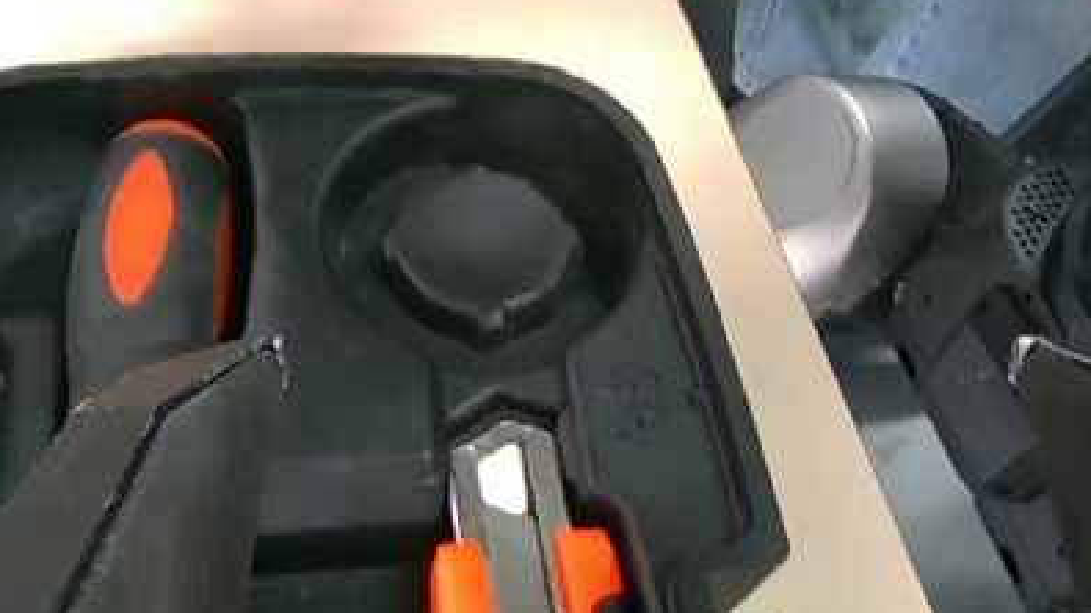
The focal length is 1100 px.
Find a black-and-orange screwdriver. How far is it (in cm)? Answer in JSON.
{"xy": [153, 241], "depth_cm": 18.4}
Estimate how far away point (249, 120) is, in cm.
20.3
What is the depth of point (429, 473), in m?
0.17
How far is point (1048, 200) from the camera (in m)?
0.34
